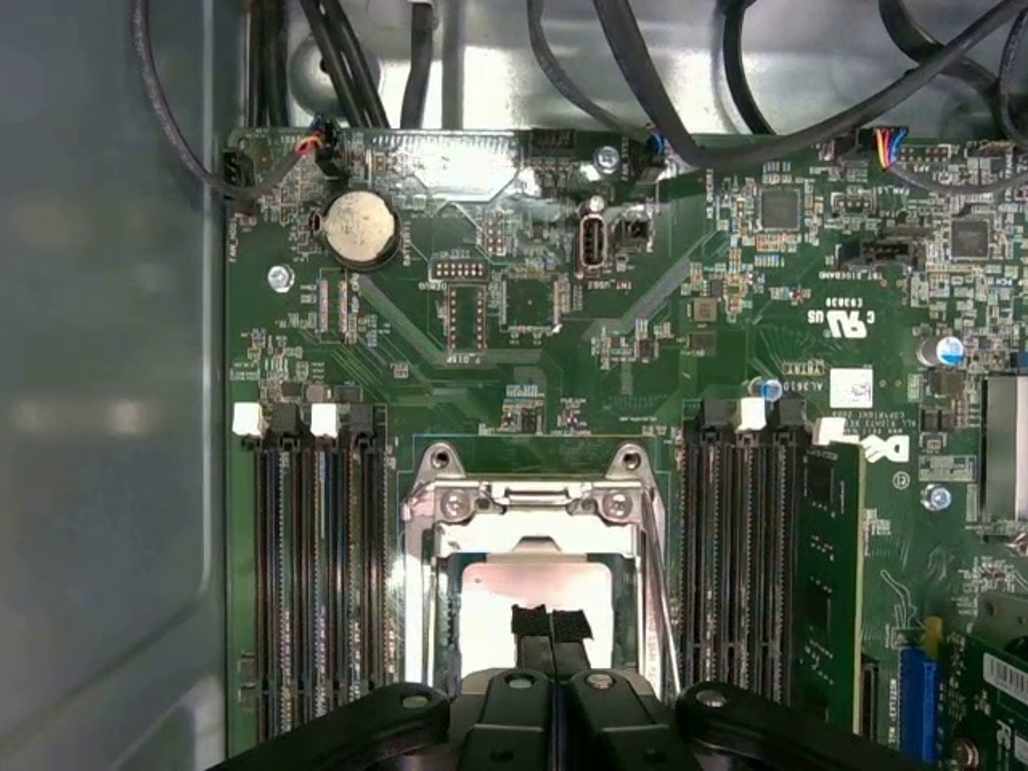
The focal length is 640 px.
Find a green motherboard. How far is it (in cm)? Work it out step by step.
Location: (534, 304)
Endpoints: (228, 442), (1012, 436)
Span in pixels = sqrt((1012 - 228)**2 + (442 - 436)**2) = 784 px
Actual span ~ 23.0 cm
Distance = focal length * actual span / span in pixels = 640 * 23.0 / 784 = 18.8 cm
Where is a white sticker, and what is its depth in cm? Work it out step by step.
Location: (852, 386)
Endpoints: (829, 388), (872, 388)
Span in pixels = 872 - 829 = 43 px
Actual span ~ 1.4 cm
Distance = focal length * actual span / span in pixels = 640 * 1.4 / 43 = 20.8 cm
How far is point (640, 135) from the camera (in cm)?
17.7
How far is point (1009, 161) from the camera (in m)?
0.19
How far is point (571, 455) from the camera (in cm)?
18.9
